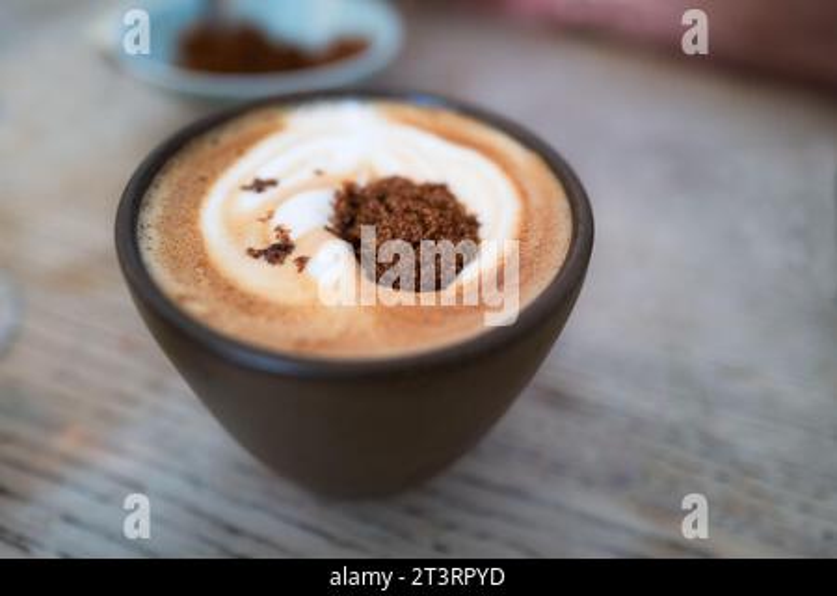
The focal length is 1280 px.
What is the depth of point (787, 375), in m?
0.340
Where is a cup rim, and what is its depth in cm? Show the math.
Pixel: (354, 364)
Edge pixels: (119, 252), (592, 244)
Apparent size = √((592 - 119)² + (252 - 244)²) = 473 px
Actual size ≈ 9.5 cm
Depth = focal length × actual size / apparent size = 1280 × 9.5 / 473 = 25.7 cm
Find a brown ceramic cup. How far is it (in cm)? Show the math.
Pixel: (358, 393)
Edge pixels: (168, 356), (544, 356)
Apparent size = 544 - 168 = 376 px
Actual size ≈ 7.6 cm
Depth = focal length × actual size / apparent size = 1280 × 7.6 / 376 = 25.9 cm
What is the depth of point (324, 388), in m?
0.246
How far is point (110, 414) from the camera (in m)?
0.322
